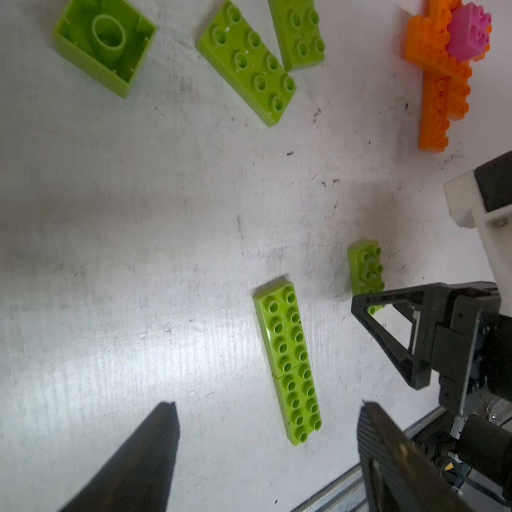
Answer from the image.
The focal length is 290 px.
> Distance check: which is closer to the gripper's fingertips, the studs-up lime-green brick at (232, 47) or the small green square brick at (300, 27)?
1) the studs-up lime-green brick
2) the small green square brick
1)
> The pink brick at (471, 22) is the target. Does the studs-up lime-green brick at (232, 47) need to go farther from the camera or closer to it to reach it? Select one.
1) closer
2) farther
2)
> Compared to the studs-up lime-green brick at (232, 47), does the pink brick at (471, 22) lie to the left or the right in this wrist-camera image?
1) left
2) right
2)
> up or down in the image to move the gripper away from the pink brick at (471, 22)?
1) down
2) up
1)
